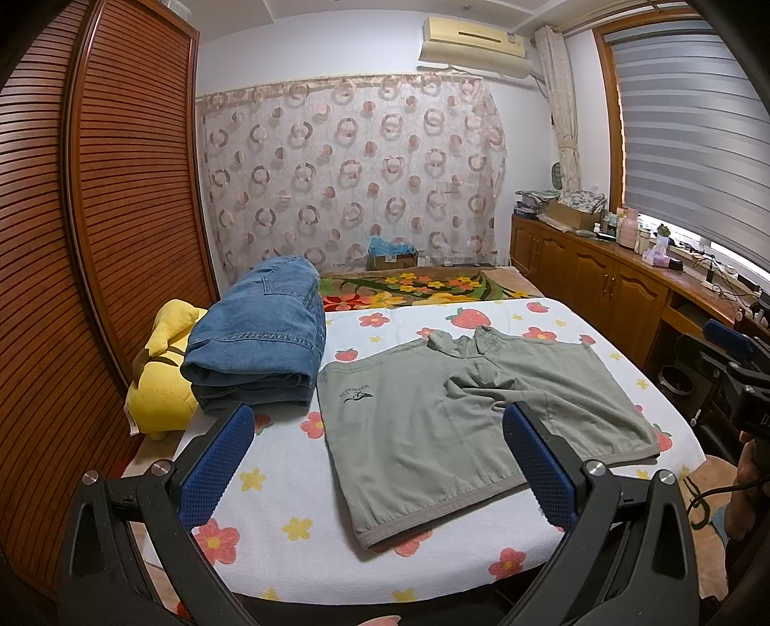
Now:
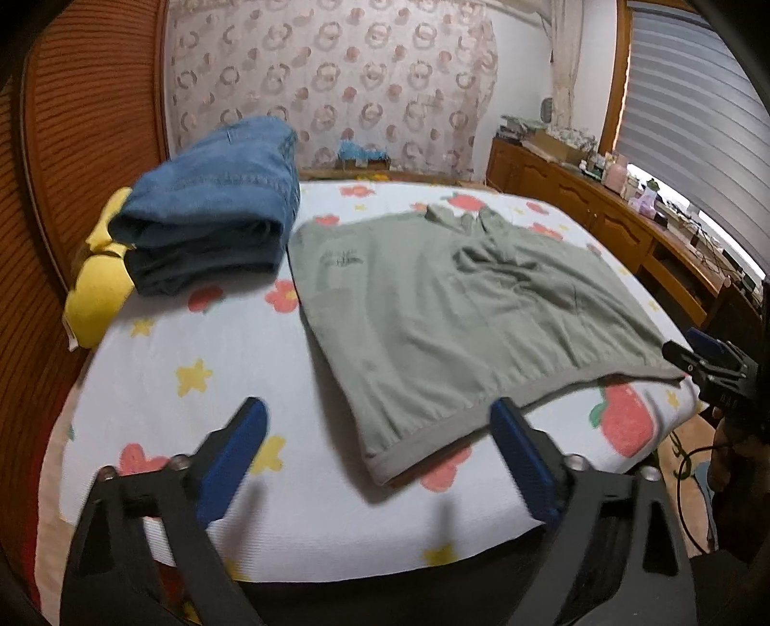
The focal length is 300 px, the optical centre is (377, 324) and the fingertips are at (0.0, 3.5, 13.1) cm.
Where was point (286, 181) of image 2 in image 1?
[311, 334]
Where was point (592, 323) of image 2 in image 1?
[561, 425]
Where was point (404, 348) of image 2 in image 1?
[394, 465]
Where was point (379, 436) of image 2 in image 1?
[365, 522]
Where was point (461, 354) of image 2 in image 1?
[434, 468]
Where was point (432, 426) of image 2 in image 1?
[402, 517]
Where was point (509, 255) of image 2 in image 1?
[488, 379]
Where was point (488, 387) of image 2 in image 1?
[449, 491]
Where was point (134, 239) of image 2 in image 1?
[201, 381]
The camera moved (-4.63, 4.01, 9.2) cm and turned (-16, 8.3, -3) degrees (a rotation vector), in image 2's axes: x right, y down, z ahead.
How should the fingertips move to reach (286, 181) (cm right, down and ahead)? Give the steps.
In image 1: (311, 334)
Lens distortion: too large to triangulate
Depth: about 24.9 cm
Right of the camera: about -8.5 cm
Down from the camera: about -13.4 cm
Offset = (right, down, depth) - fingertips = (-8.5, -13.4, 24.9) - (0.0, 3.5, 13.1) = (-8.5, -16.9, 11.8) cm
If I closed now, would that point be between the fingertips? no
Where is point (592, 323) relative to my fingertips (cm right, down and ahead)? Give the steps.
In image 1: (561, 425)
Lens distortion: too large to triangulate
Depth: about 23.1 cm
Right of the camera: about 20.5 cm
Down from the camera: about 0.0 cm
Offset = (right, down, depth) - fingertips = (20.5, 0.0, 23.1) - (0.0, 3.5, 13.1) = (20.5, -3.5, 10.0) cm
If I closed now, would that point be between the fingertips? no
